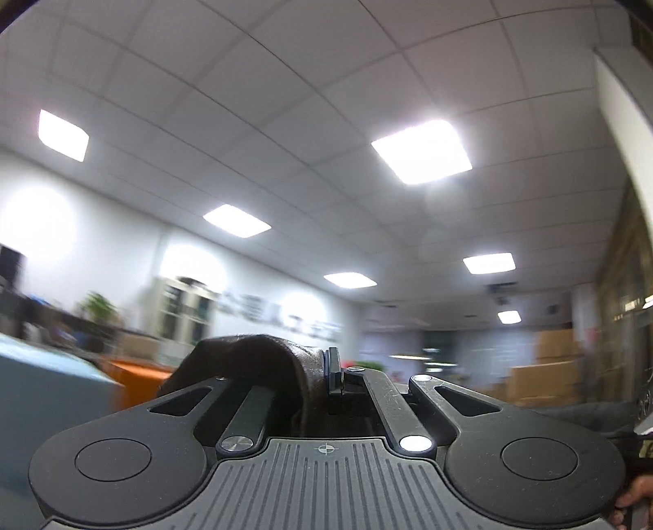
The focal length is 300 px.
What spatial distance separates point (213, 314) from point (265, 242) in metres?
1.157

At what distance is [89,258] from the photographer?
2.783 m

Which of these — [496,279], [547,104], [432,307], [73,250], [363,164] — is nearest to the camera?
[547,104]

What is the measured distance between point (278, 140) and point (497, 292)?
401.9 centimetres

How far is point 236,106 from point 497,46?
1.696 m

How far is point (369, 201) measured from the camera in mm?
2736

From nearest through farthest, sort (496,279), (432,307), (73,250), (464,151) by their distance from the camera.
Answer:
(464,151)
(73,250)
(496,279)
(432,307)

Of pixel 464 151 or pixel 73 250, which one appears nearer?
pixel 464 151

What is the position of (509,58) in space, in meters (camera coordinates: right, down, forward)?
(1.004, -1.227, 1.108)

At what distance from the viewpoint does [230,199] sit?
300.5 cm

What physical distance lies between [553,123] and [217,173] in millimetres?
2800

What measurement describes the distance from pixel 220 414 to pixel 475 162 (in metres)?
2.417

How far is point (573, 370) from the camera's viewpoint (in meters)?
1.414

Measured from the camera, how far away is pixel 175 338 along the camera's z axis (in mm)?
3268

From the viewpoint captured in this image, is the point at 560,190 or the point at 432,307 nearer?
the point at 560,190

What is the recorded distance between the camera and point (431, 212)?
2739 mm

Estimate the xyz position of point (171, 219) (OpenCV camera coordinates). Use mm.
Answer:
(-2032, -791, 3538)

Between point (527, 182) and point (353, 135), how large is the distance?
4.917 ft

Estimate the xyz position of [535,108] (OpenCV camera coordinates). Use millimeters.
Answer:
(1322, -1099, 1364)

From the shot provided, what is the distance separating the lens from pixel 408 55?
1287 mm

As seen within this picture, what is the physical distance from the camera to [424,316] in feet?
16.939

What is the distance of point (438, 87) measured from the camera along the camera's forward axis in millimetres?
1457
